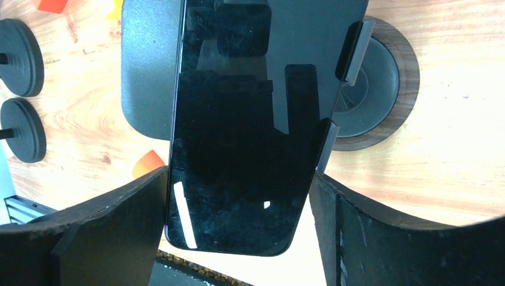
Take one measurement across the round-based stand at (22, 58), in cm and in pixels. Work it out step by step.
Real size ≈ 10.7 cm
Edge pixels: (22, 21), (22, 96)
Size in the image = 96 - 21 = 75 px
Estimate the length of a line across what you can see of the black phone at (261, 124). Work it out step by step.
Real size ≈ 6.5 cm
Edge pixels: (175, 116), (327, 130)
Size in the image = √((327 - 175)² + (130 - 116)²) = 153 px
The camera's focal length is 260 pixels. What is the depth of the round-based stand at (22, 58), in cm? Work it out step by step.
Distance = focal length · real size / size in the image = 260 · 10.7 / 75 = 37.1 cm
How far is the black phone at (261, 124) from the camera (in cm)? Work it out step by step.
Distance = focal length · real size / size in the image = 260 · 6.5 / 153 = 11.0 cm
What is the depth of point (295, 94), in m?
0.105
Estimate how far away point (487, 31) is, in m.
0.142
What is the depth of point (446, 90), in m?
0.156
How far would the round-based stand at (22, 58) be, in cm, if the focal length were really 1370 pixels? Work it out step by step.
Distance = focal length · real size / size in the image = 1370 · 10.7 / 75 = 195.5 cm
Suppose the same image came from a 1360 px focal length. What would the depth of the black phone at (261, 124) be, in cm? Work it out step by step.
Distance = focal length · real size / size in the image = 1360 · 6.5 / 153 = 57.8 cm
